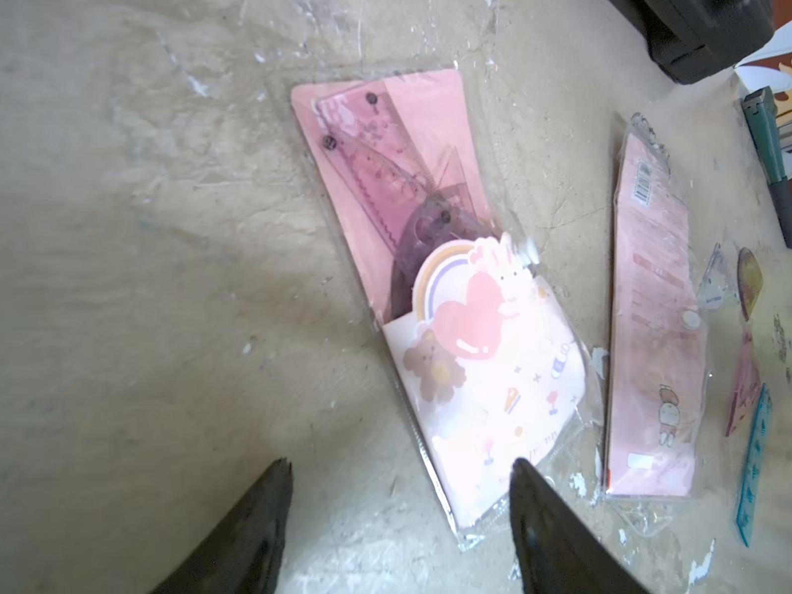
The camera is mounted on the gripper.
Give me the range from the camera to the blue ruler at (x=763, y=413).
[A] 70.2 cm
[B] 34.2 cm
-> B
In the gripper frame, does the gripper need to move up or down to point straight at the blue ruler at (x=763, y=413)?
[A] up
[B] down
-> B
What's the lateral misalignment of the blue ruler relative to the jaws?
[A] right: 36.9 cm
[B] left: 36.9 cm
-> A
